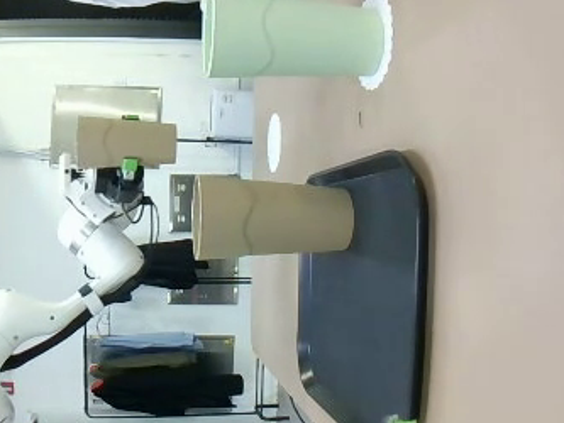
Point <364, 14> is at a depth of 54.9 cm.
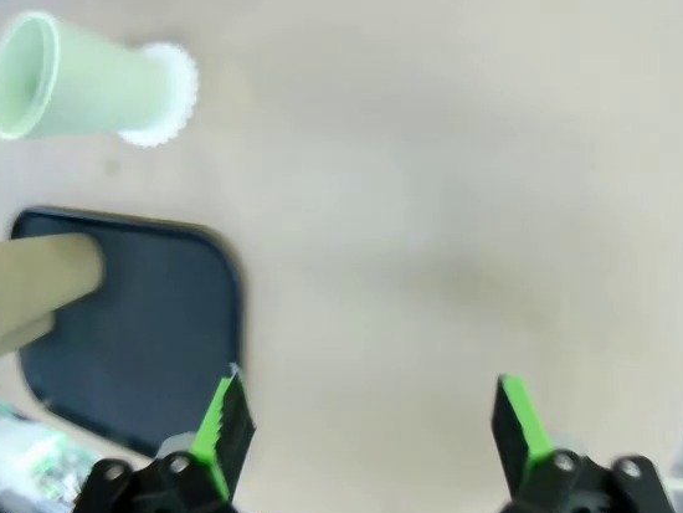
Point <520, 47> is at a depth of 29.3 cm.
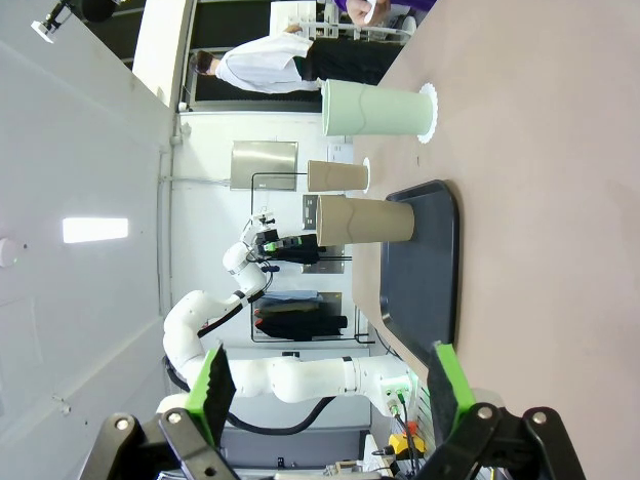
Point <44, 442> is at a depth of 154.7 cm.
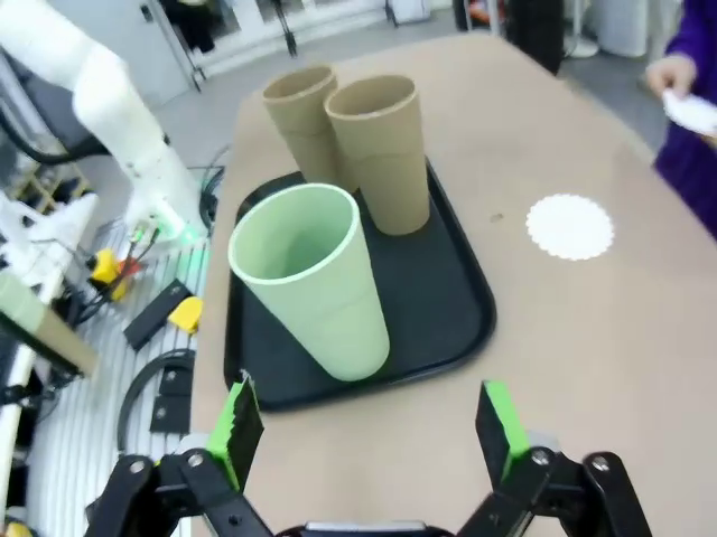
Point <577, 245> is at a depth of 37.4 cm.
